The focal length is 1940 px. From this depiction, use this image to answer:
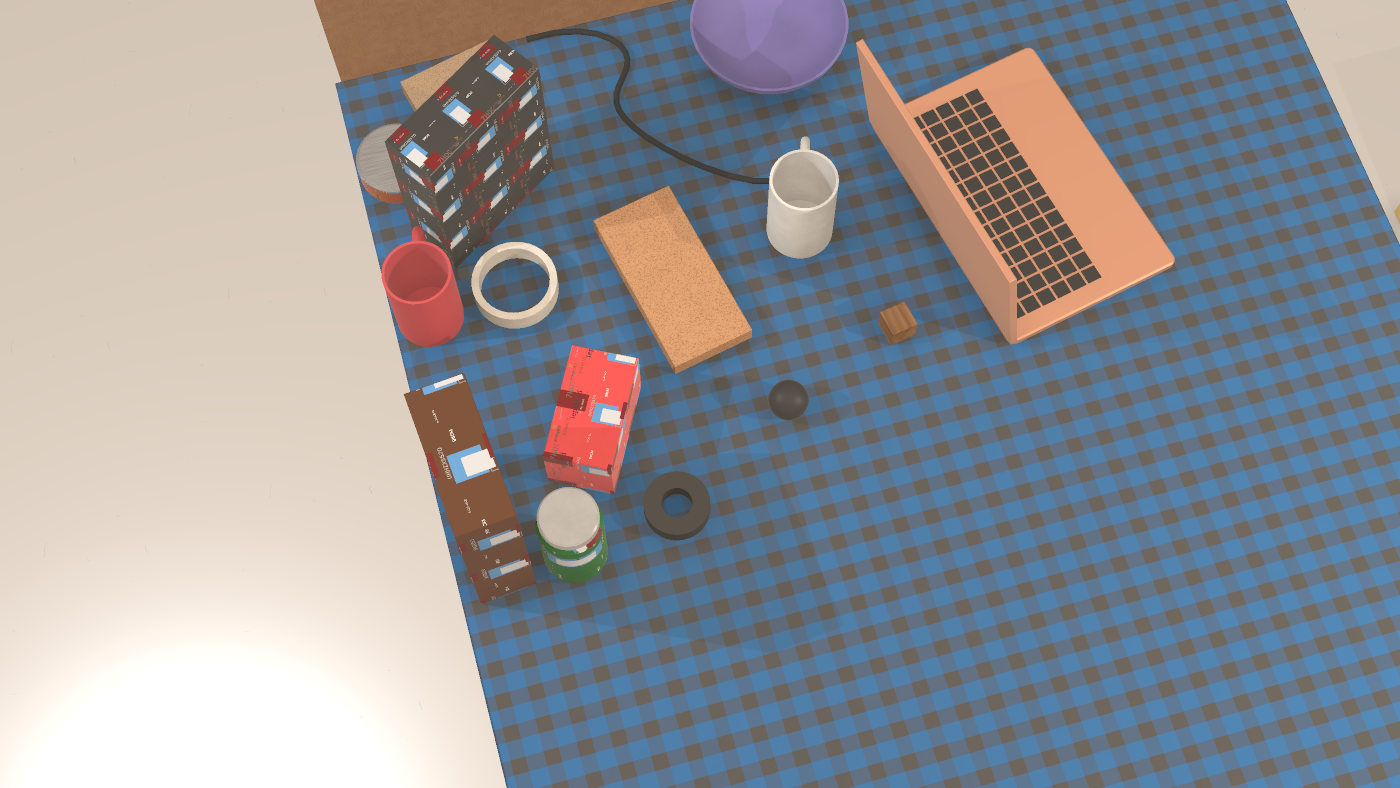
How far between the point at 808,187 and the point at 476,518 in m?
0.573

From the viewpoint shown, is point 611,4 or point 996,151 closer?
point 996,151

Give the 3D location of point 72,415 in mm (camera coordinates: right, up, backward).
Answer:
(-975, -33, -3009)

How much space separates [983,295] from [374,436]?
4.095 feet

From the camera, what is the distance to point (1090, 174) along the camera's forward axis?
2127mm

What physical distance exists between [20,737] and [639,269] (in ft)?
4.418

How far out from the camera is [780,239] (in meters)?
2.079

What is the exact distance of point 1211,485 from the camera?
6.577ft

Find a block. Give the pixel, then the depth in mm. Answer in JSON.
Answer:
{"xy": [897, 323], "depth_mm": 2042}

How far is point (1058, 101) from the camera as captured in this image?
2162mm

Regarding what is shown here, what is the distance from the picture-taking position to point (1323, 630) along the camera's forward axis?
1.947m

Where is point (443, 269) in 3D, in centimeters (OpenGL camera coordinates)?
(-26.9, 13.1, -203.2)

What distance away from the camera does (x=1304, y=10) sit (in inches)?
128.88

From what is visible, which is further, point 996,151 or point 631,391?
point 996,151

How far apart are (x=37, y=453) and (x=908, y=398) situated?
5.125ft

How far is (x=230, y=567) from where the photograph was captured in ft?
9.568

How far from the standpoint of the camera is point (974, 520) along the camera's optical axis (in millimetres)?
1992

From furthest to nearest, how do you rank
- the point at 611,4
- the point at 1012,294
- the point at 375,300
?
the point at 375,300
the point at 611,4
the point at 1012,294
